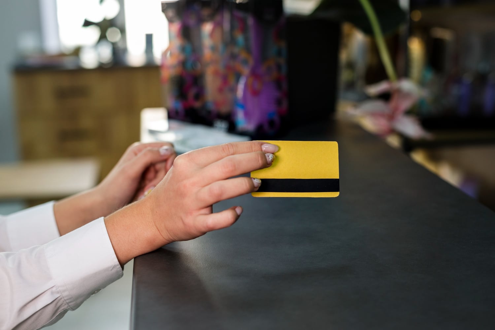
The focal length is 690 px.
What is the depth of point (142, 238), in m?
0.679
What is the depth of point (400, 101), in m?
1.219
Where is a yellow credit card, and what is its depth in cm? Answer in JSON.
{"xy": [301, 170], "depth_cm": 66.6}
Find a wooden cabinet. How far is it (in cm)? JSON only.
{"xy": [83, 111], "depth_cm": 335.5}
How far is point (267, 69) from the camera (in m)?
1.119
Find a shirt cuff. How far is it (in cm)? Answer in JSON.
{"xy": [83, 262], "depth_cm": 70.0}
